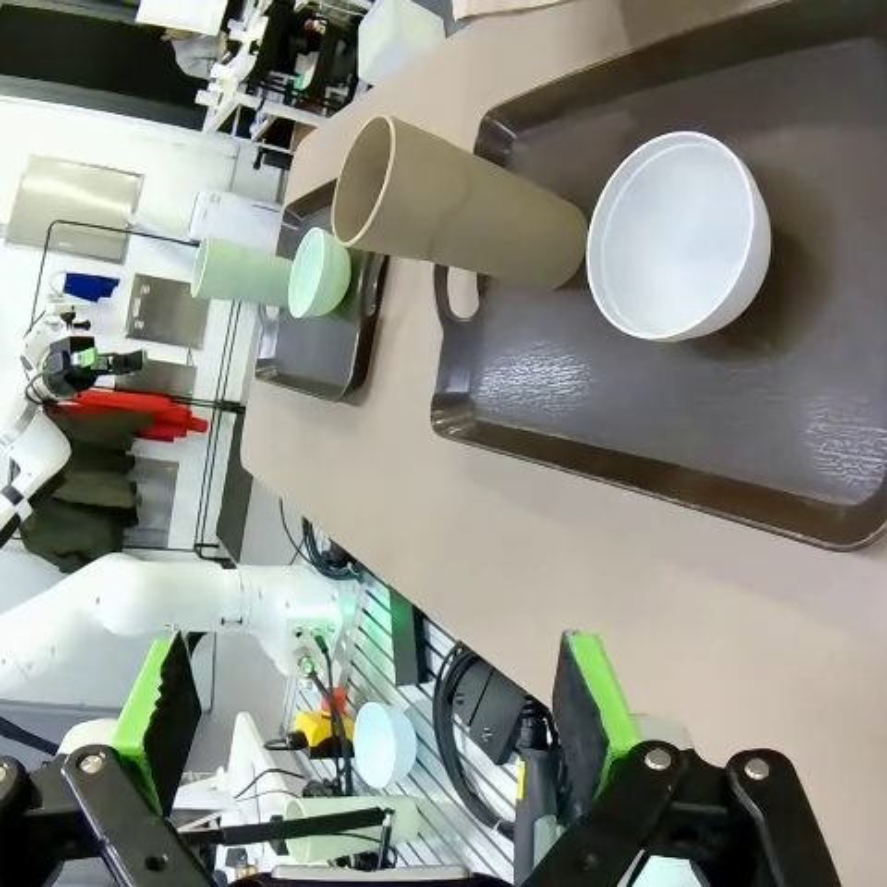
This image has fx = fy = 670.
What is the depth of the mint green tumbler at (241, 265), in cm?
90.9
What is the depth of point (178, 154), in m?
3.957
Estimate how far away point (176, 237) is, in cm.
408.5
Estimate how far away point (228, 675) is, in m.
4.254
